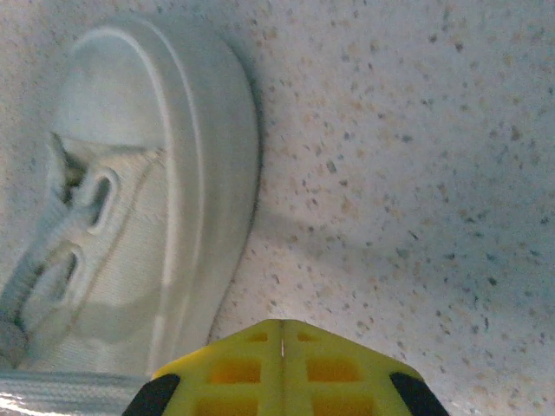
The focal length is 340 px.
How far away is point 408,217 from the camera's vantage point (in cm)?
11.6

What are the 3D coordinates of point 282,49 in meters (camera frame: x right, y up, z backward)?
(0.001, 0.065, -0.136)

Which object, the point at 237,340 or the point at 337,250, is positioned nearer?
the point at 237,340

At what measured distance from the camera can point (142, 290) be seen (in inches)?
4.60

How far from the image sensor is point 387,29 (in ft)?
0.379

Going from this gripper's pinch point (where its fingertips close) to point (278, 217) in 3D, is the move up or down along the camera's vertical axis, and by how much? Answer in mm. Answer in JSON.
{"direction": "up", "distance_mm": 32}

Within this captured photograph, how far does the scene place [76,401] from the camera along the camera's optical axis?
0.315 feet

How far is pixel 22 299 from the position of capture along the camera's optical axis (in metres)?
0.118

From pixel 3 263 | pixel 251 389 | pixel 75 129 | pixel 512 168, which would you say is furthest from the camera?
pixel 3 263

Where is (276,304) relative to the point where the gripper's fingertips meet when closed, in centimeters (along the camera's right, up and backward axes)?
(-0.2, -0.5, -5.1)

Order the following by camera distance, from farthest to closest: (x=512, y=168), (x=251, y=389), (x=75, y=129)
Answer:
(x=75, y=129) > (x=512, y=168) > (x=251, y=389)

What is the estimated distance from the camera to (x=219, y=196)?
0.123 m

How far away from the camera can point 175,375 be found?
0.208 feet

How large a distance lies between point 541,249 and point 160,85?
0.125 m

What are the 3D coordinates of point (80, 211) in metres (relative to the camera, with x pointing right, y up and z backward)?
(-0.068, 0.000, -0.116)

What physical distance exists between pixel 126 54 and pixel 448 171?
111 millimetres

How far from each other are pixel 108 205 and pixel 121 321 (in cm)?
4.0

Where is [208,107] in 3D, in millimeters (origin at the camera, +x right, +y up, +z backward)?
(-24, 35, -113)

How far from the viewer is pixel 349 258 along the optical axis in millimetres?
127

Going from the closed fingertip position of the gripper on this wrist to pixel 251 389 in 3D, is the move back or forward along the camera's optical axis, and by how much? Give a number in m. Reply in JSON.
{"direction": "back", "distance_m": 0.034}

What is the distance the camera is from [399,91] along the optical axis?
0.115 m

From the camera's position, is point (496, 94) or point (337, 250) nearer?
point (496, 94)

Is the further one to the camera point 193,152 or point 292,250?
point 292,250

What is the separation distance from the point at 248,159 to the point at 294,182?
0.067 feet

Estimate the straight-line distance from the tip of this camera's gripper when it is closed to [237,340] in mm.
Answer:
20

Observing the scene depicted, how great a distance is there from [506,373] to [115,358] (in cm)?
12.9
